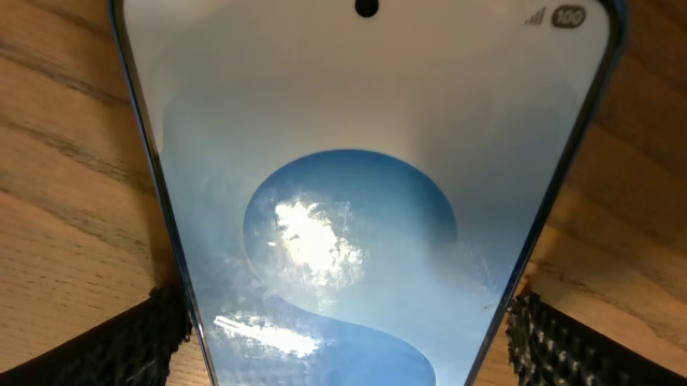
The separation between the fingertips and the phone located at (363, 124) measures 56 mm.
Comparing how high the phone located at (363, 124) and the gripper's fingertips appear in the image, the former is higher.
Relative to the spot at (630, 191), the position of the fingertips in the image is lower.
